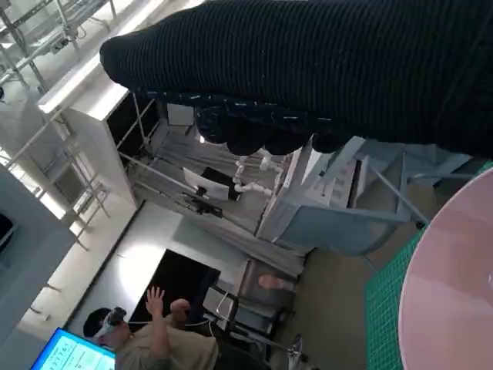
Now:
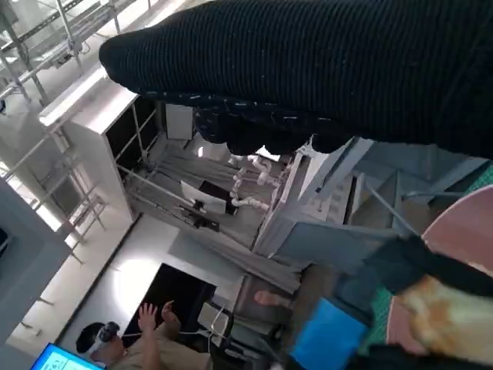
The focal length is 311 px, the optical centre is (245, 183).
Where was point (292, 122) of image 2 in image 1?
on the gripper
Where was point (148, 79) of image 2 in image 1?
on the gripper
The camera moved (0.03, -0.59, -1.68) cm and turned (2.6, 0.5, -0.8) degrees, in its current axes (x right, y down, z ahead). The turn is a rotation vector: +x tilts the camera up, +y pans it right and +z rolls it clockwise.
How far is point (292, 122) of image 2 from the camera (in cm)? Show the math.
Match in image 1: it moves with the camera, so can't triangulate
Estimated depth: about 8.4 cm
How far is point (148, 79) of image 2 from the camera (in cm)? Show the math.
Match in image 1: it moves with the camera, so can't triangulate
Estimated depth: about 8.6 cm
